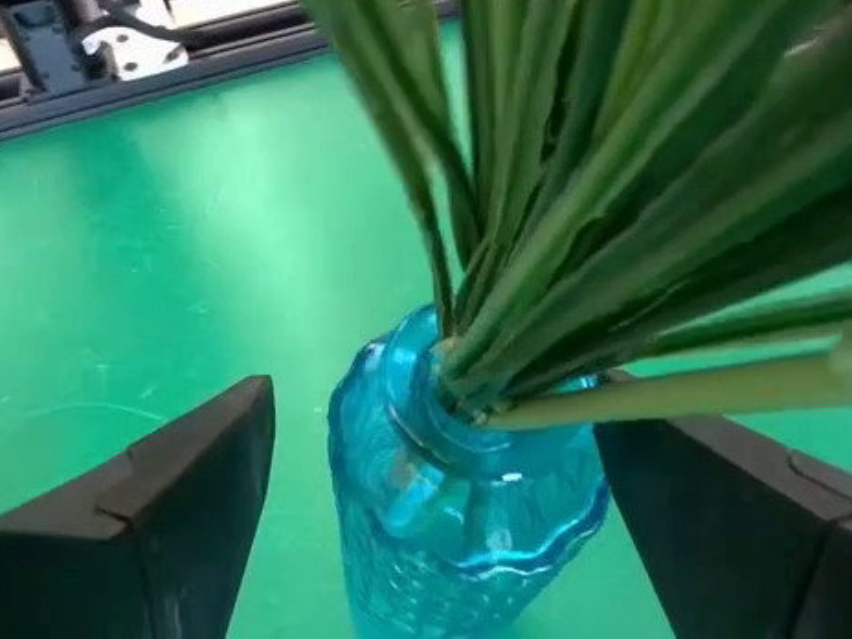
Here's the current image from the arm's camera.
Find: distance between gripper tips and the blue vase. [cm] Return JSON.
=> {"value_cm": 2.1}
